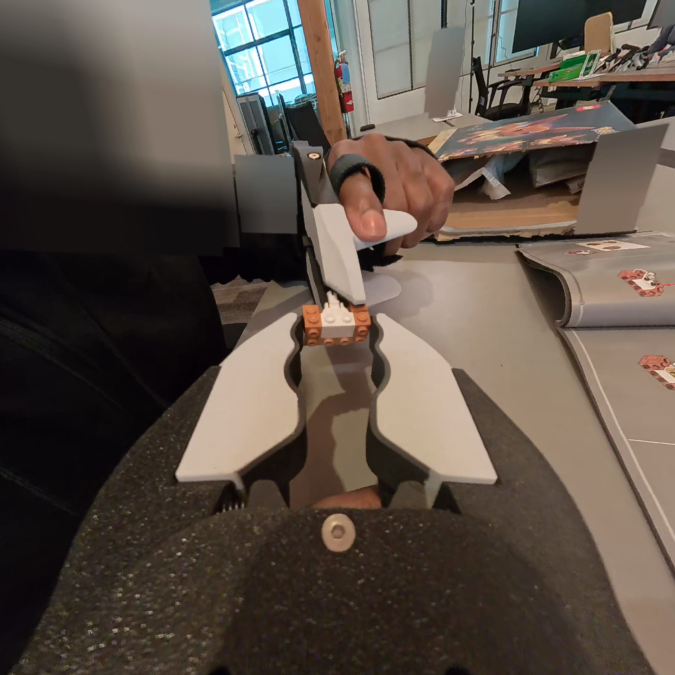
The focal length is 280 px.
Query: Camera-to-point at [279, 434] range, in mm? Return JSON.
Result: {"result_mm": 71}
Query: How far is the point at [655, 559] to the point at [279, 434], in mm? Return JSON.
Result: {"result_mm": 173}
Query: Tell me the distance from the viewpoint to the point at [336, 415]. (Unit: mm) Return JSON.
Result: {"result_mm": 211}
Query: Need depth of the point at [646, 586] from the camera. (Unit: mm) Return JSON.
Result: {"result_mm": 116}
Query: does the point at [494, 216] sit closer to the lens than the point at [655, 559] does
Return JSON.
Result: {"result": false}
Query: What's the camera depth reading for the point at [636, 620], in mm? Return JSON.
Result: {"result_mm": 110}
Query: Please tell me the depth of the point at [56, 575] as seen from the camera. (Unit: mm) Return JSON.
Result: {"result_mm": 142}
